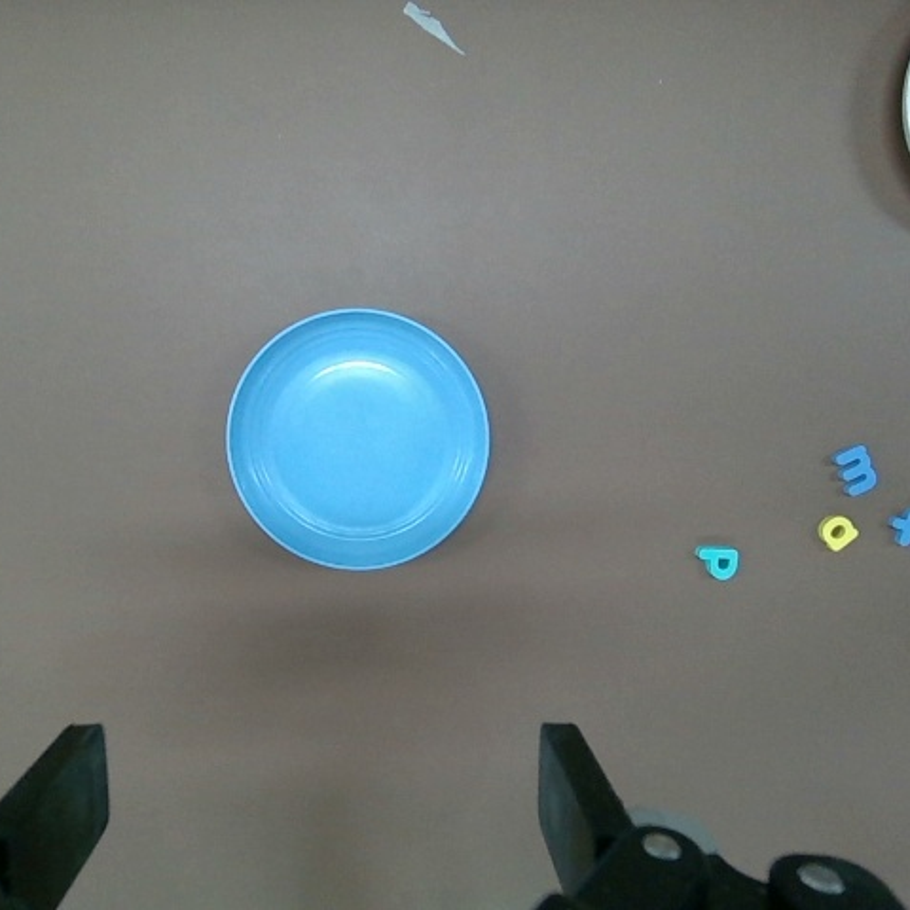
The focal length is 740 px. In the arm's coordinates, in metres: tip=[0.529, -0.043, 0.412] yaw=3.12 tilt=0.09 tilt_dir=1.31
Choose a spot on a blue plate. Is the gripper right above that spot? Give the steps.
Blue plate: at (359, 418)
Going straight down, the gripper lands at: (369, 452)
Gap right in the image ≈ -0.008 m
Gap up in the image ≈ 0.027 m
Image right, in the arm's axes = (cos(yaw), sin(yaw)) = (cos(3.12), sin(3.12)) = (-1.000, 0.022)
Image up, in the arm's axes = (-sin(yaw), cos(yaw)) = (-0.022, -1.000)
Move = gap right × image right + gap up × image up = -0.008 × (-1.000, 0.022) + 0.027 × (-0.022, -1.000) = (0.007, -0.027) m
Target = tip + move = (0.529, -0.043) + (0.007, -0.027) = (0.536, -0.070) m
Length of the move = √(0.007² + (-0.027)²) = 0.028 m
Lined up (within 0.02 m)? 0.028 ≥ 0.02, so no
